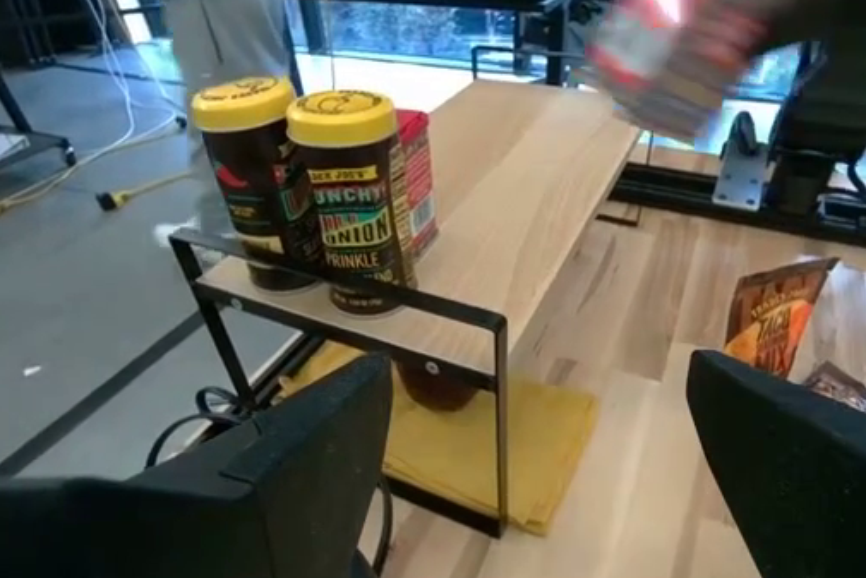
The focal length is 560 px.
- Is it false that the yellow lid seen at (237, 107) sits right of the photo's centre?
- Yes
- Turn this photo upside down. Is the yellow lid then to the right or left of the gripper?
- Right
